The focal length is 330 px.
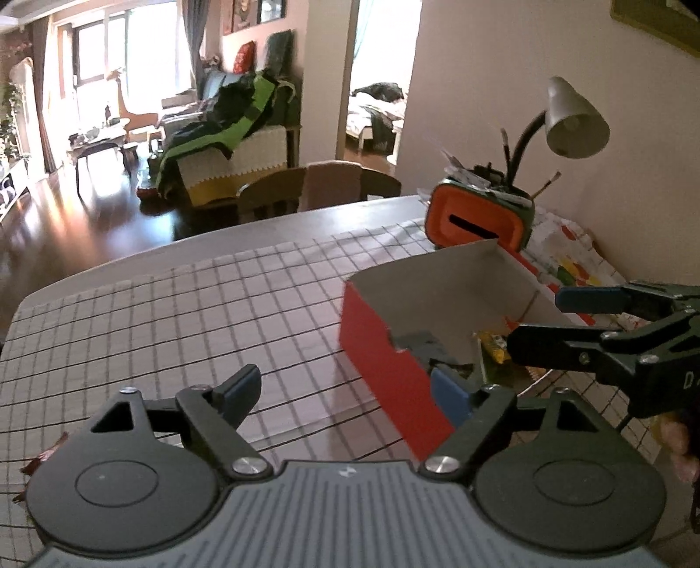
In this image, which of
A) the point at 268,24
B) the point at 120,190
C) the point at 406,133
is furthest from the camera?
the point at 120,190

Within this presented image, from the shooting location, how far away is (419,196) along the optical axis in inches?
32.26

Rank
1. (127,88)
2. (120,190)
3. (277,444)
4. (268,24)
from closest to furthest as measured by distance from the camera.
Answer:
1. (277,444)
2. (268,24)
3. (120,190)
4. (127,88)

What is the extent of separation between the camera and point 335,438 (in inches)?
13.05

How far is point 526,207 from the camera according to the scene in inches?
20.15

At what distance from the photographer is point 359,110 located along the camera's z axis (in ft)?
10.54

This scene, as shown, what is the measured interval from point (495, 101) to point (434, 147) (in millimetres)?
326

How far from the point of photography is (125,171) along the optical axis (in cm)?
274.2

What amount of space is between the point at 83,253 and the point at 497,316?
8.057ft

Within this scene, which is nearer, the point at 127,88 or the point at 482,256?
the point at 482,256

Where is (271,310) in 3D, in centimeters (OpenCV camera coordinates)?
(-11.0, 3.0, 46.8)

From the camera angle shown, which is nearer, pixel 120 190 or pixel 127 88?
pixel 120 190

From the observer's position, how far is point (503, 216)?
0.50 metres

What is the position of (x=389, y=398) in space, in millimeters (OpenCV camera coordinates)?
(47, 119, 345)

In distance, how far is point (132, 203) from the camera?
7.414ft

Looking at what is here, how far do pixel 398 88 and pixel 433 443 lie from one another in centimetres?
383.1

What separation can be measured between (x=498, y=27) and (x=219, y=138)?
145.3cm

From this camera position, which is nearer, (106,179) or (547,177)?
(547,177)

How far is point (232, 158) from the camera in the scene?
1.72 meters

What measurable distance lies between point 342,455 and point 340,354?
0.455ft

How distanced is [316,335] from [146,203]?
251.7cm

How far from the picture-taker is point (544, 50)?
60.6 cm

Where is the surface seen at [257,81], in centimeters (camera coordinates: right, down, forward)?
(-54.7, -128.9, 167.8)
